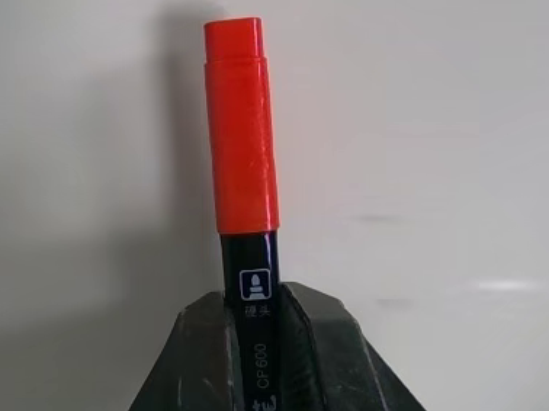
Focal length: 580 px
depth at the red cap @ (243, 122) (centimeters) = 9
